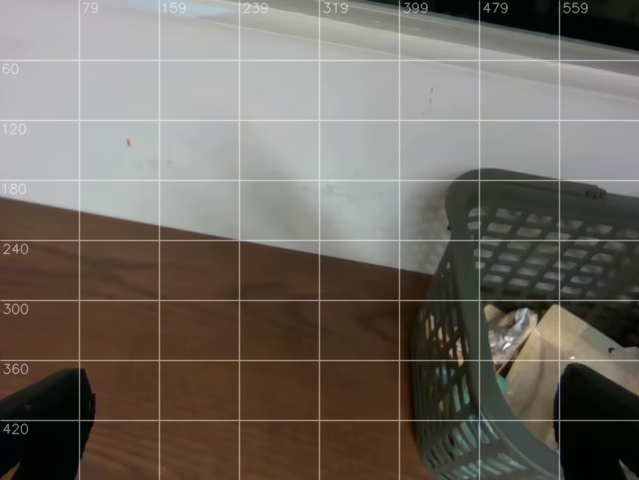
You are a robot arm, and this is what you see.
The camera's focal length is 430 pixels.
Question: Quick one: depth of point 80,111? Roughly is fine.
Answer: 54 centimeters

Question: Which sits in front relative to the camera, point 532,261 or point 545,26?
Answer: point 545,26

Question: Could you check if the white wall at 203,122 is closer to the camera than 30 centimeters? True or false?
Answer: false

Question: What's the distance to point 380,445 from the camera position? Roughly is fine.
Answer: 54 centimeters

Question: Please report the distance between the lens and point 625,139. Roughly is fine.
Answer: 49 centimeters

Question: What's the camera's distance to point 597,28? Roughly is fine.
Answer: 46 centimeters

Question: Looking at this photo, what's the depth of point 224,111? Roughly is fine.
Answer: 52 centimeters

